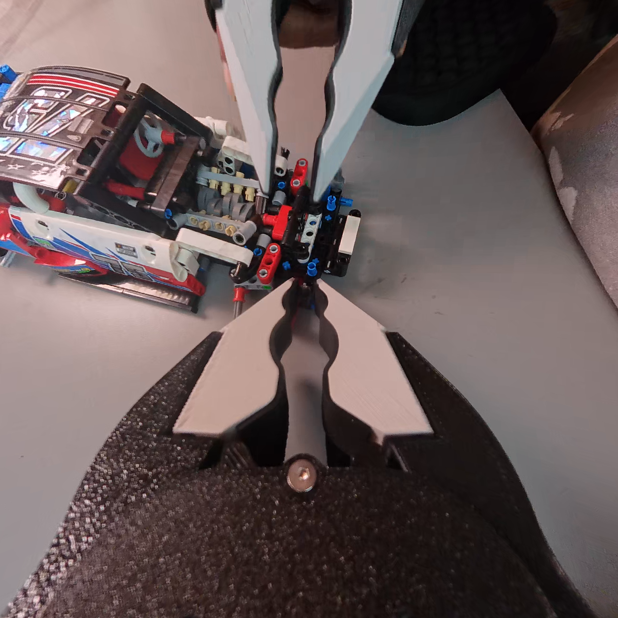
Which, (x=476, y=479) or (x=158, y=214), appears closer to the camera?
(x=476, y=479)

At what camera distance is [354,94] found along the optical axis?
110 millimetres

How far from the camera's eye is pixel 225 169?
0.512 ft

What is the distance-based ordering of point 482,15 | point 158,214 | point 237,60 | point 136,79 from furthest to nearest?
point 136,79 → point 482,15 → point 158,214 → point 237,60

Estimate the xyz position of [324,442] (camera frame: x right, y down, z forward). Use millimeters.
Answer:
(9, 75, 146)

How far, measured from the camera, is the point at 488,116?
20.8cm

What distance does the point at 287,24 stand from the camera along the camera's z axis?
5.38 inches

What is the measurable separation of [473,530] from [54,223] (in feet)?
0.654

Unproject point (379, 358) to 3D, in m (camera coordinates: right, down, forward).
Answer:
(0.023, 0.016, 0.085)

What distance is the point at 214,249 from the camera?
5.30 inches

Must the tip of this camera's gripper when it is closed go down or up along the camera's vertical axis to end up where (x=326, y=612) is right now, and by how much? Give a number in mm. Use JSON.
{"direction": "down", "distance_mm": 58}

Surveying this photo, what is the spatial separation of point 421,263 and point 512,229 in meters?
0.069

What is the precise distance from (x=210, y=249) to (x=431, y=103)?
19.9cm

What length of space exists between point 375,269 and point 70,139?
0.174 m

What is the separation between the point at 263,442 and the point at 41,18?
18.29 inches

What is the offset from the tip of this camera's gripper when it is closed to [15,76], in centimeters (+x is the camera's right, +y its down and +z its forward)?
(-20.1, -14.5, 2.5)

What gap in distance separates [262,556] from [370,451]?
0.029m

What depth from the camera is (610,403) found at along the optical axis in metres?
0.145

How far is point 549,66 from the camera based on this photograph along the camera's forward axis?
8.84 inches

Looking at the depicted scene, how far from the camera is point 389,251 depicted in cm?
17.8

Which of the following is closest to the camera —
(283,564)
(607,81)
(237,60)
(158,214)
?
(283,564)

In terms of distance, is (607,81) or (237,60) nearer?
(237,60)

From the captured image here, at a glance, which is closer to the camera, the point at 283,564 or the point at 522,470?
the point at 283,564

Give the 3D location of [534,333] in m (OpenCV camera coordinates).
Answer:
(0.137, 0.015, 0.158)

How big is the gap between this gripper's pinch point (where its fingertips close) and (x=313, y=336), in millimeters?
34

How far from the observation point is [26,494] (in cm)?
14.3

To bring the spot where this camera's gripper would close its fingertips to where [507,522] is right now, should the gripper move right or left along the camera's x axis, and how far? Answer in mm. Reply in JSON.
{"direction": "right", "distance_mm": 37}
